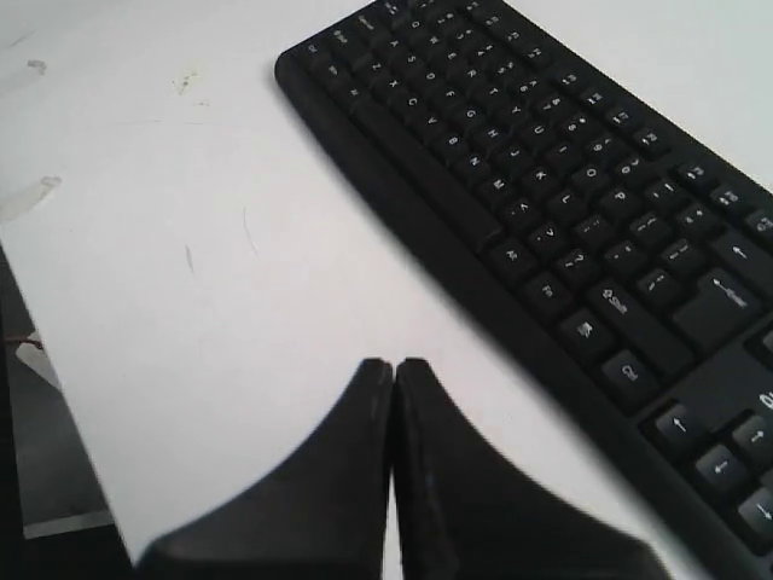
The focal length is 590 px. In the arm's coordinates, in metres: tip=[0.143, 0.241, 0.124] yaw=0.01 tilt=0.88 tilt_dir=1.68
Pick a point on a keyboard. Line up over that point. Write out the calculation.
Keyboard: pixel (544, 206)
Where the gripper would land: (421, 516)
Offset right in the image ≈ 0.063 m
Offset up in the image ≈ 0.138 m
Image right, in the arm's axes = (cos(yaw), sin(yaw)) = (cos(0.01), sin(0.01)) = (1.000, 0.010)
Image up, in the arm's axes = (-sin(yaw), cos(yaw)) = (-0.010, 1.000)
Move = offset right · image right + offset up · image up = 0.063 · (1.000, 0.010) + 0.138 · (-0.010, 1.000) = (0.062, 0.139) m
New position = tip + move = (0.143, 0.241) + (0.062, 0.139) = (0.205, 0.380) m
Length of the move = √(0.062² + 0.139²) = 0.152 m
Lined up to begin with (within 0.02 m)? 0.152 ≥ 0.02, so no
